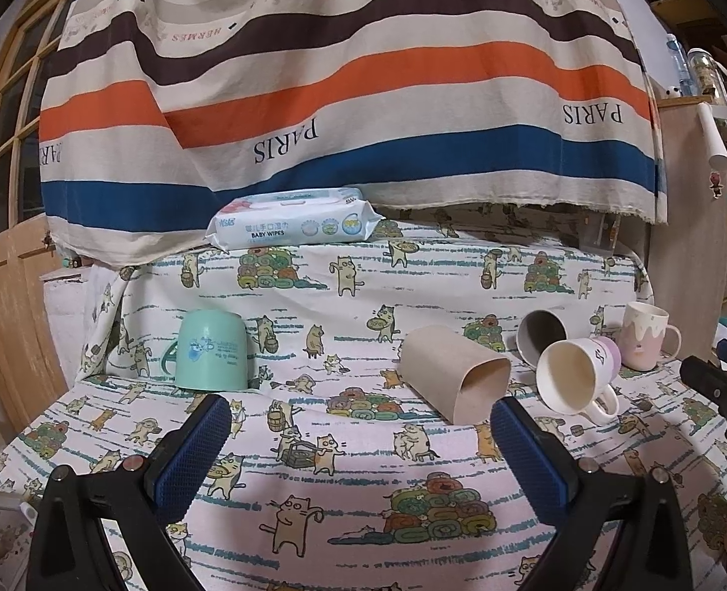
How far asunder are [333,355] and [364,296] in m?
0.089

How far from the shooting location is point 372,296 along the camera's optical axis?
15.44 inches

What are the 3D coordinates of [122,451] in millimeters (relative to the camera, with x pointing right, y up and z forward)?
(-224, -142, 193)

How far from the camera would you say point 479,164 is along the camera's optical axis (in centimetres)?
38.9

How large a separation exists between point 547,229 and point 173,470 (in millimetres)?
678

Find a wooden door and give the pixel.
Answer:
(4,223)

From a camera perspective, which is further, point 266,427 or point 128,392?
point 128,392

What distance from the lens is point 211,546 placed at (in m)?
0.127

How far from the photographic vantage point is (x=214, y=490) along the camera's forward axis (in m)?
0.177

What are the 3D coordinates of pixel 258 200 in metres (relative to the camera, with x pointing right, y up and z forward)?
(-0.143, 0.131, 0.390)

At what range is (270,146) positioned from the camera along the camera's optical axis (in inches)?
16.41

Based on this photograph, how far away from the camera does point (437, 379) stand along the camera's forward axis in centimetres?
27.1

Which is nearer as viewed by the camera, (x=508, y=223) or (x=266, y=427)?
(x=266, y=427)

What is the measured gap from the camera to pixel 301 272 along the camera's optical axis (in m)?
0.374

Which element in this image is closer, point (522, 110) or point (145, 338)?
point (522, 110)

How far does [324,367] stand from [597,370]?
0.315m

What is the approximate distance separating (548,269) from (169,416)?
1.758 ft

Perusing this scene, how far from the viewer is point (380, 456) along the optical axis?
228 mm
